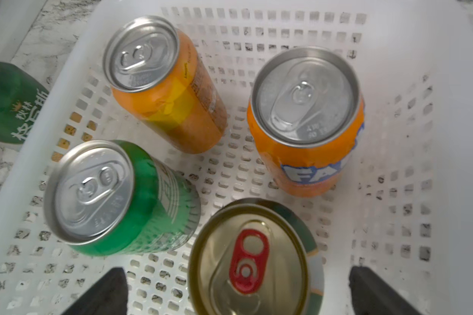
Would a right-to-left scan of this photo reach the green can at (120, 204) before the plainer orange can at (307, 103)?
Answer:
no
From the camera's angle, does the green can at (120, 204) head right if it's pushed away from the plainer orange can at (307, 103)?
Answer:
no
